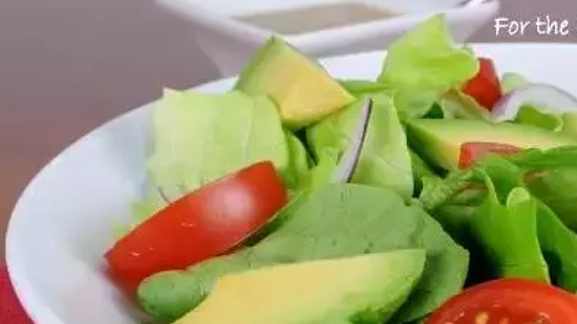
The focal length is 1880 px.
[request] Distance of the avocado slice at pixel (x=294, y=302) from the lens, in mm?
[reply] 486
